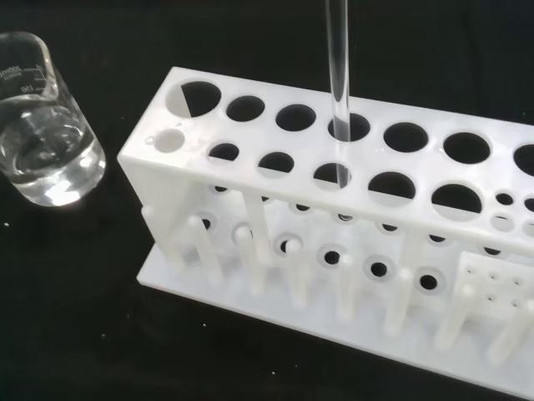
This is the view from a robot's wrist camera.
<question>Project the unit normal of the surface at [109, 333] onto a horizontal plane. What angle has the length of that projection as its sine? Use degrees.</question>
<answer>0°</answer>
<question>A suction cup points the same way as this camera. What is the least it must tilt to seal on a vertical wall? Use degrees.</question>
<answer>55°</answer>
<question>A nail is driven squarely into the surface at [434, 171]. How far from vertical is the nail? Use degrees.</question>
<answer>1°</answer>
